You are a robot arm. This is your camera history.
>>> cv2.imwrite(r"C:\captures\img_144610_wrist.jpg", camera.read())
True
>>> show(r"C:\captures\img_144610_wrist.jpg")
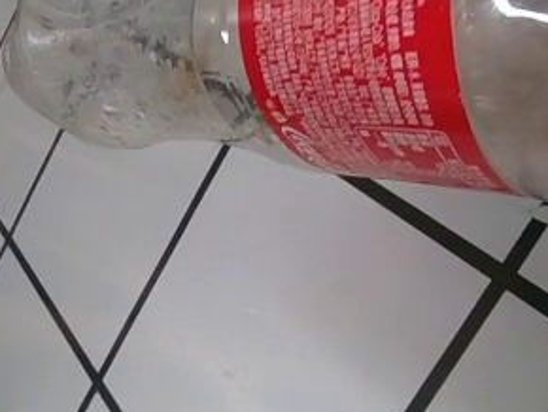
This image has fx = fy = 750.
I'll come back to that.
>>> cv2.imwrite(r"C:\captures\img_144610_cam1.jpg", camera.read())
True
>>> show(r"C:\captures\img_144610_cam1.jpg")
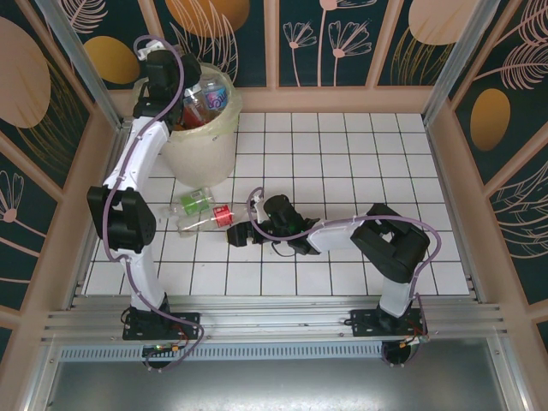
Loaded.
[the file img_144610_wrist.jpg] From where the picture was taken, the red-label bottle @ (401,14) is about 10.7 centimeters away.
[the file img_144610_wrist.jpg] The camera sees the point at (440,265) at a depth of 16.1 centimeters.
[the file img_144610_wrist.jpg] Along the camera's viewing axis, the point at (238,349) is 19.7 centimeters out.
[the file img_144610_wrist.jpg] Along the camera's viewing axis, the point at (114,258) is 24.9 centimeters out.
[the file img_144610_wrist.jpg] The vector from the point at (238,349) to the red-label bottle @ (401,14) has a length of 11.4 centimeters.
